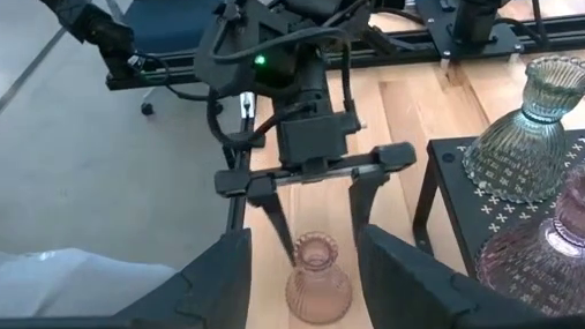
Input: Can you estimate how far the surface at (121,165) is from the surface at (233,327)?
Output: 72.0 inches
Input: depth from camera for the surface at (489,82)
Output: 23.4 inches
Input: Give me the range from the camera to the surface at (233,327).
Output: 3.0 inches
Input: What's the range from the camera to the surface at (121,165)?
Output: 67.9 inches
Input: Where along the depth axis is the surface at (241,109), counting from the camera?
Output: 23.6 inches
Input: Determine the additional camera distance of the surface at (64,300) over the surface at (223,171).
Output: 11.1 inches
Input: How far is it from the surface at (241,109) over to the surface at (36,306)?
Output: 18.8 inches
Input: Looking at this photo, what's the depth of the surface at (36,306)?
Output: 23.4 inches
